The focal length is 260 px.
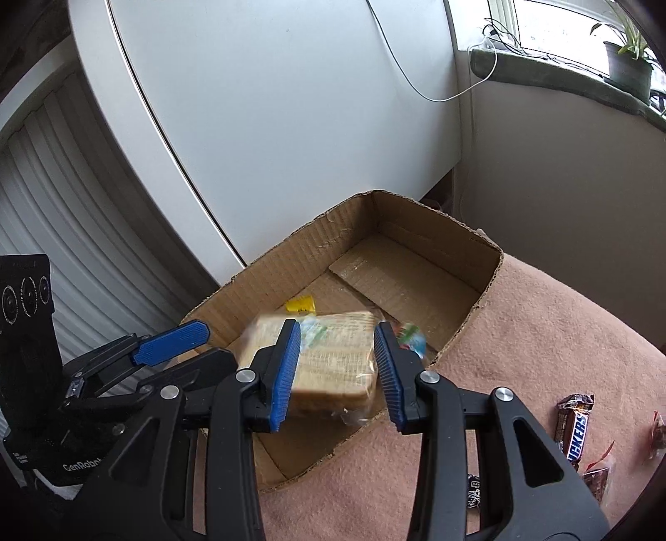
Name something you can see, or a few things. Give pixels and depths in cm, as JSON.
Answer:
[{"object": "green-and-red sweet", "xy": [410, 337], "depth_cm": 19.3}, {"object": "pink cloth", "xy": [541, 333], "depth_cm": 17.1}, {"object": "bread bag", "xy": [329, 354], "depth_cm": 16.6}, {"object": "cardboard box", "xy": [416, 246], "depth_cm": 26.6}]

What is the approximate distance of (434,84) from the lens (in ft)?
1.33

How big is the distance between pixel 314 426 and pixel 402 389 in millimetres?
141

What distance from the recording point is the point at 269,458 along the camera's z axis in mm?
159

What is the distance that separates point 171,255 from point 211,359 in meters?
0.32

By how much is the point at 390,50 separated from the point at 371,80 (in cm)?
7.8

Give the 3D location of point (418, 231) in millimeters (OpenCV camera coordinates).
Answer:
(86, -33, 255)

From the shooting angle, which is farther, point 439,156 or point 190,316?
point 439,156

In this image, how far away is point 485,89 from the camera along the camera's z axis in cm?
42.0

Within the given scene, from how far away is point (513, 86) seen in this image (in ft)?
1.18

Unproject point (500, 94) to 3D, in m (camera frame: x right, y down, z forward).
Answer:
(0.381, -0.386, 0.398)

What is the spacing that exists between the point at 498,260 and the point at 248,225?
26.0cm

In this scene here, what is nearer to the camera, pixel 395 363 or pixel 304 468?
pixel 395 363

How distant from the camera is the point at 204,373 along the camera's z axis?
0.341ft

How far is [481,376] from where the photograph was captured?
0.559 ft

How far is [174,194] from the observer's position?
0.663 ft

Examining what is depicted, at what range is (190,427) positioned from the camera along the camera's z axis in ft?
0.20

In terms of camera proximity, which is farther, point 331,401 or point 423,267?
point 423,267
